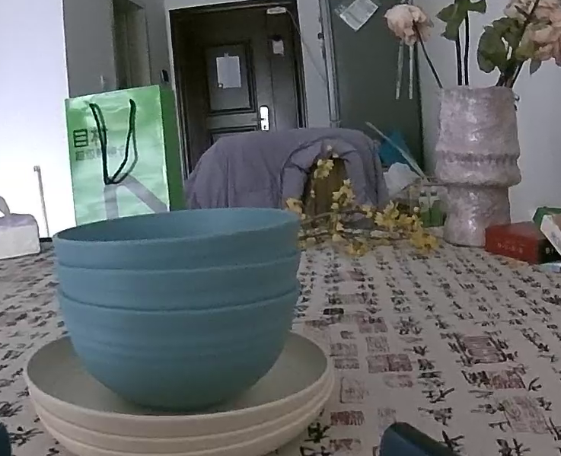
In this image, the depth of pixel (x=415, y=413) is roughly 0.4 m.
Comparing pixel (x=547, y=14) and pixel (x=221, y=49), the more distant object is pixel (x=221, y=49).
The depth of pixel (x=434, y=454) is 0.1 m.
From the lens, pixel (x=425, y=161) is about 3.3 m away.
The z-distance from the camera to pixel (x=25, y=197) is 3.2 m.
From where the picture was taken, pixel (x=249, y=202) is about 1.6 m away.
